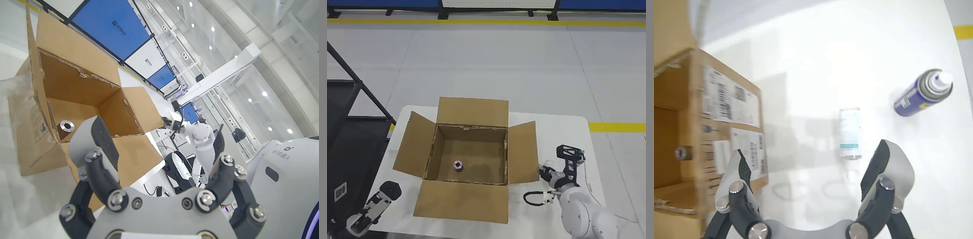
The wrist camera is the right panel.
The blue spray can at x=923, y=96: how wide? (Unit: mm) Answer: 40 mm
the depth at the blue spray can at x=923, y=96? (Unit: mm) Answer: 169 mm
